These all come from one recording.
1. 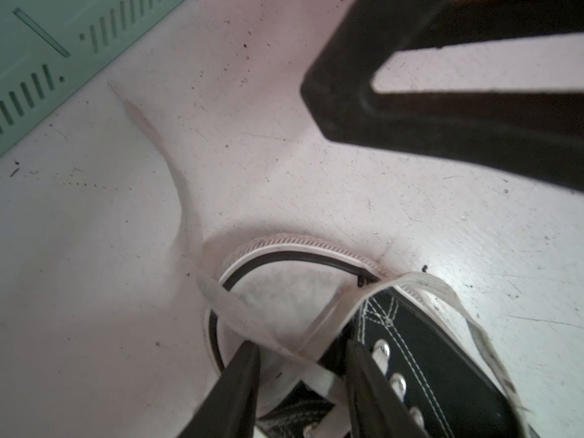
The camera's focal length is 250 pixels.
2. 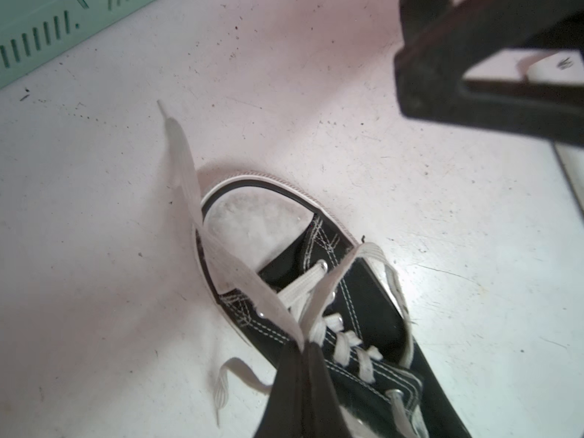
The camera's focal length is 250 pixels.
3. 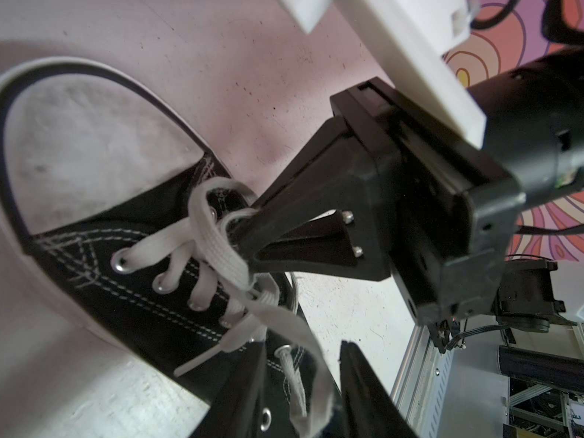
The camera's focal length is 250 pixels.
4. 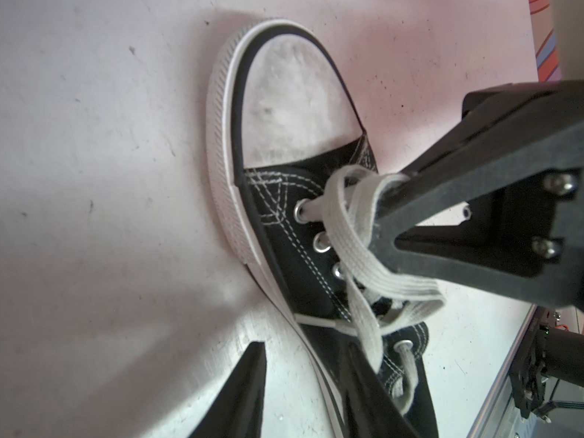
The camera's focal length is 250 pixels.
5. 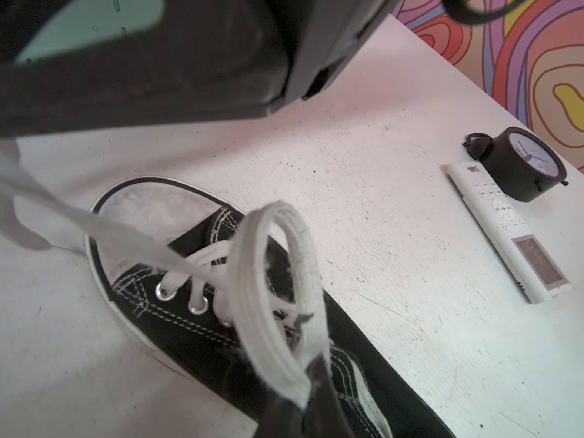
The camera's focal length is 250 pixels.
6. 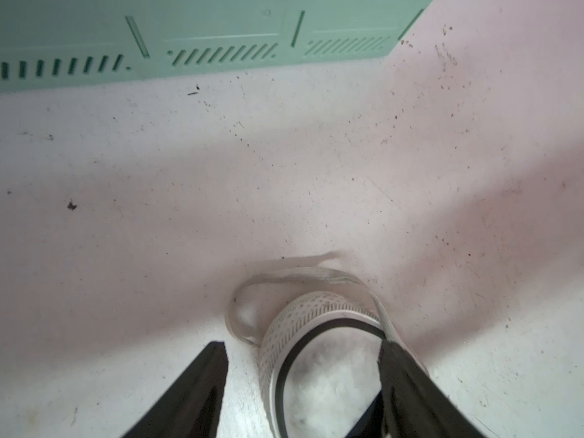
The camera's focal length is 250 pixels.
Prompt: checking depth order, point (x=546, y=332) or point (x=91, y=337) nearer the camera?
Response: point (x=91, y=337)

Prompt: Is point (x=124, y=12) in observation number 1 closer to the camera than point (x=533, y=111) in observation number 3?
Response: No

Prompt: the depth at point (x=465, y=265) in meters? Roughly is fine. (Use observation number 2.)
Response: 0.20

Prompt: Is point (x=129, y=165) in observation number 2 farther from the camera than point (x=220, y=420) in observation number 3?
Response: Yes

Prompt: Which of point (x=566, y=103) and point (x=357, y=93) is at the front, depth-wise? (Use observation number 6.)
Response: point (x=357, y=93)

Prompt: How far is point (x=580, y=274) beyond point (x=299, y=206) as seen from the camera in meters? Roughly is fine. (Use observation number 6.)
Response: 0.06

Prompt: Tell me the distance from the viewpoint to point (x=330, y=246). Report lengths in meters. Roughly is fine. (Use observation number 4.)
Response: 0.10

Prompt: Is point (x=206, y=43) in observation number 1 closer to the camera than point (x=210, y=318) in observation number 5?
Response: No

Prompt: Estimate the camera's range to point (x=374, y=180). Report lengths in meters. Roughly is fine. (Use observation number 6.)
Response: 0.18

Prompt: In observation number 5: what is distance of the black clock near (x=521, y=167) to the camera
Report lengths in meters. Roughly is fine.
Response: 0.28

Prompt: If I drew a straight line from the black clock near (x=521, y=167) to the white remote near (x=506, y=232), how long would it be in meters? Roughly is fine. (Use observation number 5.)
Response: 0.10

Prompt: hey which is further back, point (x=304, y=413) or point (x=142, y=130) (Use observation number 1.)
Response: point (x=142, y=130)

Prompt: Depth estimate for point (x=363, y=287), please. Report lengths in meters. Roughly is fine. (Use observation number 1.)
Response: 0.12

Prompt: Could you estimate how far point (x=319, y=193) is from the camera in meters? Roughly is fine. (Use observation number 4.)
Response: 0.10

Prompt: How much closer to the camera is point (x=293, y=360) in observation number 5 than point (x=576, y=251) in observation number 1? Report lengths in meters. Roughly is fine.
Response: 0.08

